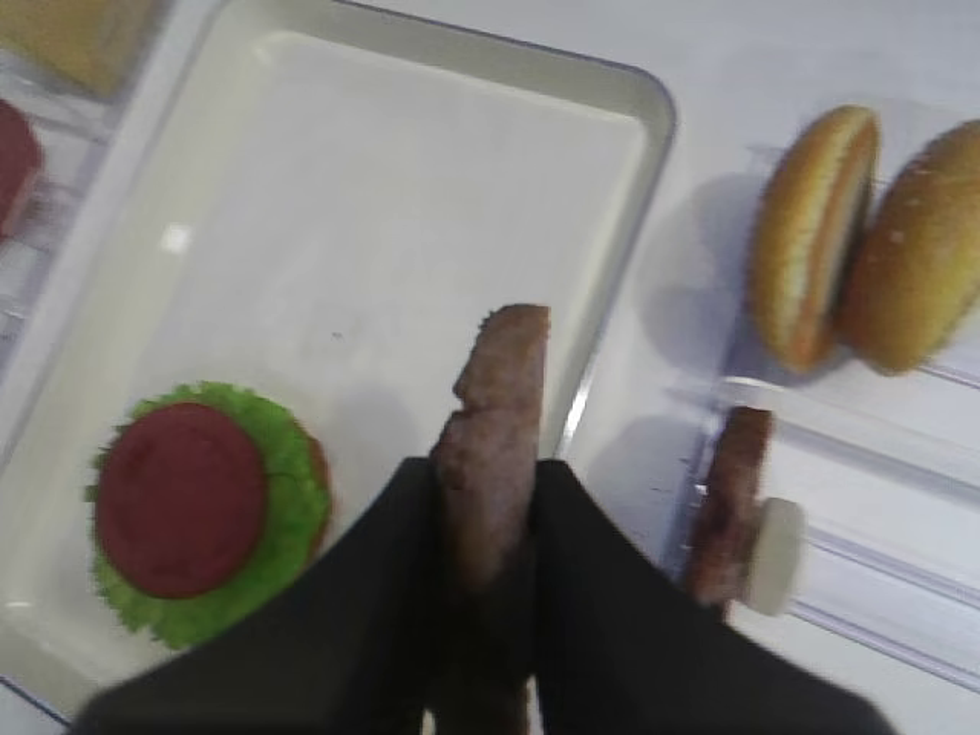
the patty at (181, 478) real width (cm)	8
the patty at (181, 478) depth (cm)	33
